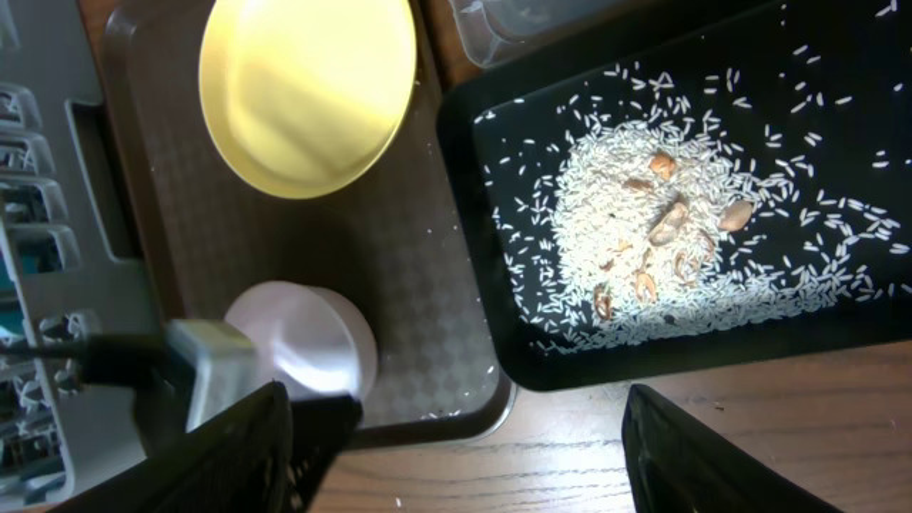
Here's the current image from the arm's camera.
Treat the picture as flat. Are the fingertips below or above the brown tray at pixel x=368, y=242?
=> below
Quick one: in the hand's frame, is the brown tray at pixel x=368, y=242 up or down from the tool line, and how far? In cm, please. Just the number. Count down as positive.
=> 6.2
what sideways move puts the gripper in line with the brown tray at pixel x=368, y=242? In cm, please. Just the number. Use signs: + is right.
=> -6.3
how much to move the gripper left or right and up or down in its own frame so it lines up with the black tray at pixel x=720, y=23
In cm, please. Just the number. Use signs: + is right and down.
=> 14.7, -8.2
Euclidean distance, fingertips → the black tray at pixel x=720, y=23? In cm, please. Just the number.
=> 27.0
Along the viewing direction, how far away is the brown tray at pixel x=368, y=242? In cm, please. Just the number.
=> 34.0
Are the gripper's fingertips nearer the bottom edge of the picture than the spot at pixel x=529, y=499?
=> no
